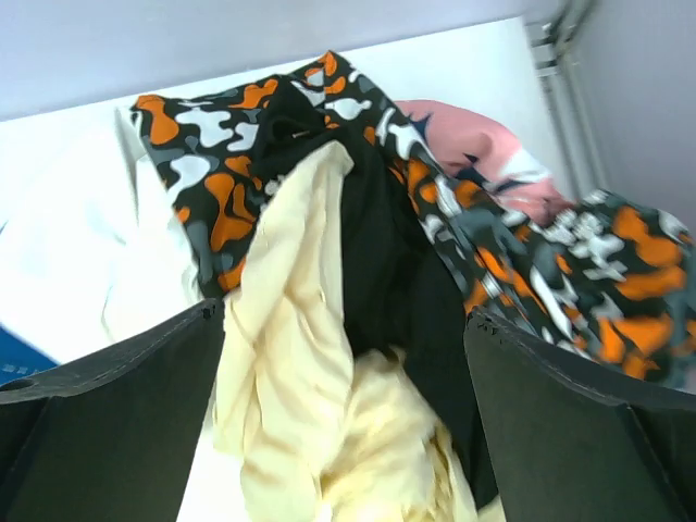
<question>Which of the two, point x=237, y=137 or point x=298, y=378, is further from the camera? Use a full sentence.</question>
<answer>Measured from the camera, the farther of point x=237, y=137 and point x=298, y=378 is point x=237, y=137.</answer>
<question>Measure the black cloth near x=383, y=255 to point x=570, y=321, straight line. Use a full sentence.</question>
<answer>As the crow flies, the black cloth near x=383, y=255 to point x=570, y=321 is 142 mm.</answer>
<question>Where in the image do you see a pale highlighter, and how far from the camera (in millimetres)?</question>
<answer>No pale highlighter in view, so I can't say.</answer>
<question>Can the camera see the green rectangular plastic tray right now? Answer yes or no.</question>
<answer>no</answer>
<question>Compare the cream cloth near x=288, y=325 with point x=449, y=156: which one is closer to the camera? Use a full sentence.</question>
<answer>Looking at the cream cloth near x=288, y=325 and point x=449, y=156, the camera sits closer to the cream cloth near x=288, y=325.</answer>
